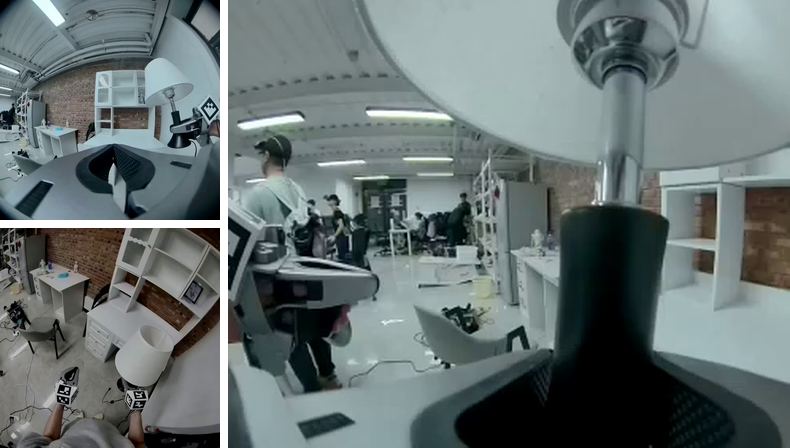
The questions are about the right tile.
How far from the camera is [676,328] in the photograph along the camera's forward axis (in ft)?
1.980

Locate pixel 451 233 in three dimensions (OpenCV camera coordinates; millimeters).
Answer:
(-1099, 173, 4798)

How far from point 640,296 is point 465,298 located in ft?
11.029

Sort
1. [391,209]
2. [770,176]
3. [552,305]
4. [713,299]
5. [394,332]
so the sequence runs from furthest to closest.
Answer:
[391,209] → [394,332] → [552,305] → [713,299] → [770,176]

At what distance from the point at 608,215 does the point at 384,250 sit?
6.199 metres

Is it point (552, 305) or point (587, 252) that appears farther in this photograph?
point (552, 305)

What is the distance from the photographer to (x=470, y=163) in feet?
16.564

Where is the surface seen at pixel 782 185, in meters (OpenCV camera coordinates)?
(0.948, -0.167, 0.491)

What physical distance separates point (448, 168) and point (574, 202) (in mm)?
3827

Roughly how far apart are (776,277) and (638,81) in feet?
3.698

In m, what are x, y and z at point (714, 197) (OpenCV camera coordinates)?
(0.952, -0.150, 0.861)

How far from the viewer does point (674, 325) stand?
2.052 feet

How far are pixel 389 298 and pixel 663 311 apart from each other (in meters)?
3.663

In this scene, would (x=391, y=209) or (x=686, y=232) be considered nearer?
(x=686, y=232)

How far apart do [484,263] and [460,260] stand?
1.418 feet

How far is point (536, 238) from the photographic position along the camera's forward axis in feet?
7.836

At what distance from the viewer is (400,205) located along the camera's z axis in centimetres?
557.0

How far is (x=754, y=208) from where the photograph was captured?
0.659 m

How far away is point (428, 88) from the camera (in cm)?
15.2

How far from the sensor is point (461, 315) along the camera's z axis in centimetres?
236.0

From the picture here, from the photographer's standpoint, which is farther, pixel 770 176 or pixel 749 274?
pixel 749 274

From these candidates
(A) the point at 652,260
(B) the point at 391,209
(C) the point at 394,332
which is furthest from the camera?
(B) the point at 391,209

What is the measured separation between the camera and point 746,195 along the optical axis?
0.694 meters
